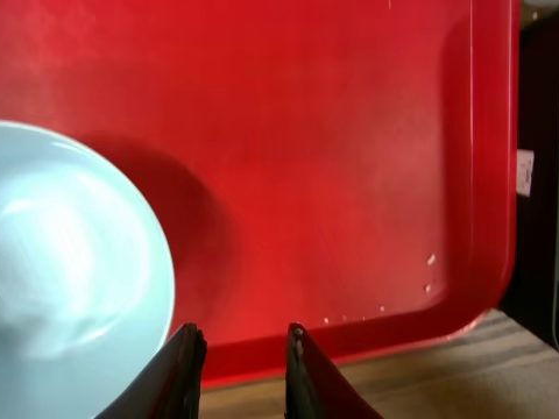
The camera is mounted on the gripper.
In the gripper's forward direction, the gap from the tips to the red tray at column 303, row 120 measures 11.9 cm.
Taken left-right from the claw, the red tray is located 2.9 cm to the right.
